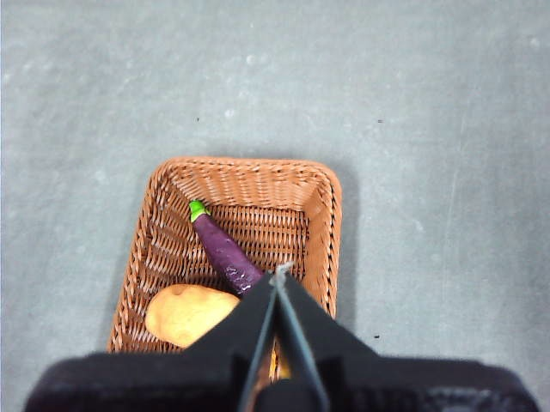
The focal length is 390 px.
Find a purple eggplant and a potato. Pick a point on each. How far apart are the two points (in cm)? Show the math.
Purple eggplant: at (228, 257), depth ≈ 36.4 cm
Potato: at (184, 311), depth ≈ 33.0 cm
Difference in the image plane ≈ 5.2 cm
Depth difference = 36.4 - 33.0 = 3.4 cm
Distance = √(difference in the image plane² + depth difference²) = √(5.2² + 3.4²) = 6.2 cm
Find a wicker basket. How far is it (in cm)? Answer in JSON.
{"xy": [278, 206], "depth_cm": 41.8}
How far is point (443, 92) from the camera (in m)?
0.463
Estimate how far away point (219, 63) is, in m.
0.510
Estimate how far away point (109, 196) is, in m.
0.455
